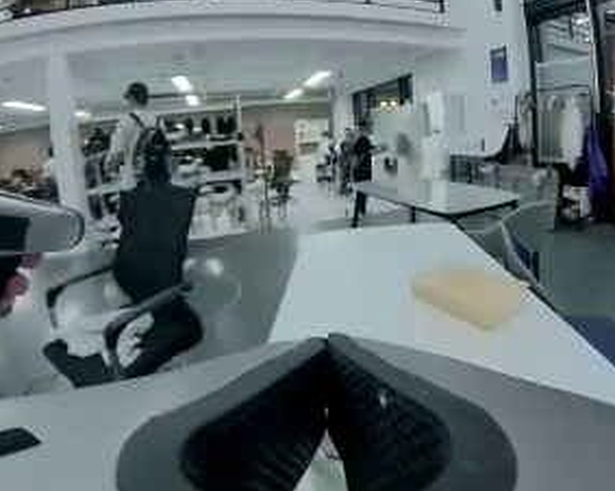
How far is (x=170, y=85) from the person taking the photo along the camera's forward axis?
4125 mm

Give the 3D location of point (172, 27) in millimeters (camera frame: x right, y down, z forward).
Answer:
(-1540, -2341, 2973)

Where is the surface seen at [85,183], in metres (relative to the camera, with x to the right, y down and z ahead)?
(-2.715, -0.660, 3.561)

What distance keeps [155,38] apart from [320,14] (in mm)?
1917

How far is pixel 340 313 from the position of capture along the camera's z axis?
2.402 feet

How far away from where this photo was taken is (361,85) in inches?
186.14

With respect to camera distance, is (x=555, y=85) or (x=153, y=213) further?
(x=555, y=85)

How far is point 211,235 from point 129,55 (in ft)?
7.952

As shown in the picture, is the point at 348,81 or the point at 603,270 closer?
the point at 603,270

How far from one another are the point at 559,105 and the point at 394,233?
10.228 ft

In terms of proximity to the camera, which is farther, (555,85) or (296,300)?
(555,85)

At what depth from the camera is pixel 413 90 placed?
15.683 ft

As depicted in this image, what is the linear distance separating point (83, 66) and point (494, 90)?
5.181m

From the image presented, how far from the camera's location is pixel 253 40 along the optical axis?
3235mm

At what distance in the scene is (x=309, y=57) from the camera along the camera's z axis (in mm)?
3883

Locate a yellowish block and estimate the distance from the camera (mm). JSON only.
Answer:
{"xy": [468, 296], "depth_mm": 625}

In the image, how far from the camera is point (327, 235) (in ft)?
4.183

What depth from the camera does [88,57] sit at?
3.012 metres
